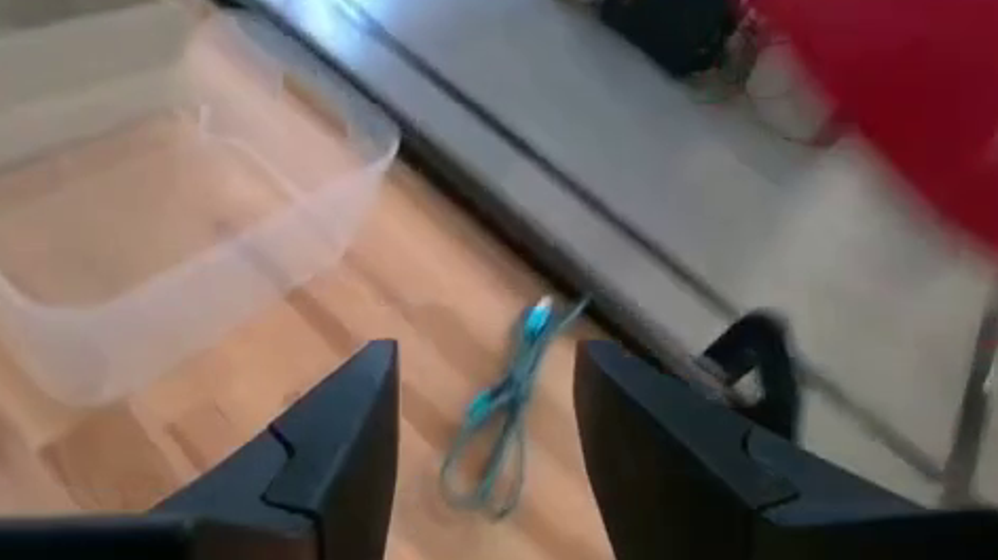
range to the white bin near (x=130, y=203) from gripper tips: 0.33 meters.
